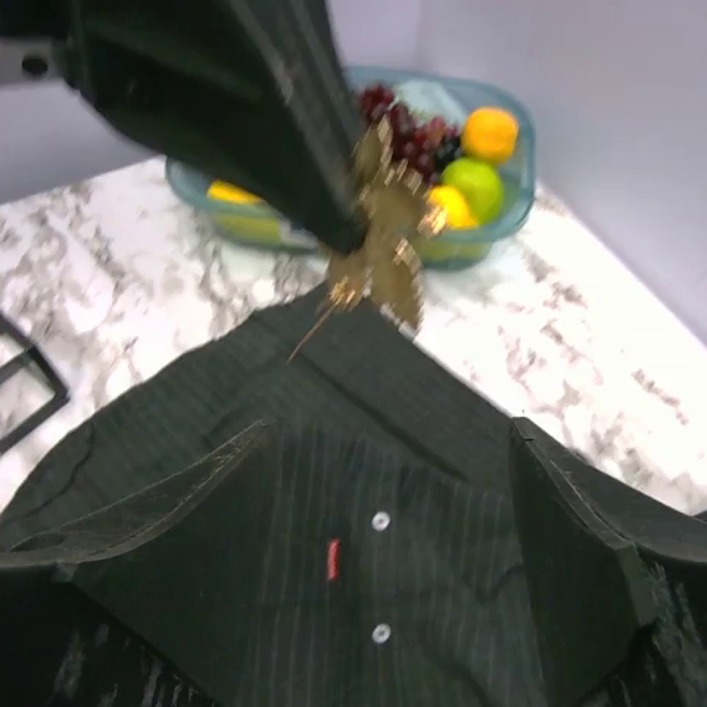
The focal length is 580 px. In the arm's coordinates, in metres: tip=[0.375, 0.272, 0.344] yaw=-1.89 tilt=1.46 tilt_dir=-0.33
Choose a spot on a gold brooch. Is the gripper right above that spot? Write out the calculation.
Gold brooch: pixel (385, 271)
Where the gripper would land: (374, 632)
Error right in the picture ≈ -0.003 m
Error up in the picture ≈ 0.020 m
Picture right, in the arm's axes = (cos(yaw), sin(yaw)) = (cos(-1.89), sin(-1.89)) = (-0.314, -0.949)
Picture up, in the arm's axes = (-sin(yaw), cos(yaw)) = (0.949, -0.314)
Move = error right * picture right + error up * picture up = -0.003 * (-0.314, -0.949) + 0.020 * (0.949, -0.314) = (0.020, -0.003) m
Target = tip + move = (0.375, 0.272) + (0.020, -0.003) = (0.395, 0.269) m
Length of the move = sqrt(0.020^2 + (-0.003)^2) = 0.02022 m
Lined up (within 0.02 m)? 0.02022 >= 0.02, so no
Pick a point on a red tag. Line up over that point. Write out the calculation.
Red tag: pixel (332, 544)
Where the gripper would land: (374, 632)
Error right in the picture ≈ -0.031 m
Error up in the picture ≈ 0.047 m
Picture right, in the arm's axes = (cos(yaw), sin(yaw)) = (cos(-1.89), sin(-1.89)) = (-0.314, -0.949)
Picture up, in the arm's axes = (-sin(yaw), cos(yaw)) = (0.949, -0.314)
Move = error right * picture right + error up * picture up = -0.031 * (-0.314, -0.949) + 0.047 * (0.949, -0.314) = (0.054, 0.015) m
Target = tip + move = (0.375, 0.272) + (0.054, 0.015) = (0.429, 0.287) m
Length of the move = sqrt(0.054^2 + 0.015^2) = 0.056 m
Lined up before the move (within 0.02 m)? 0.056 >= 0.02, so no
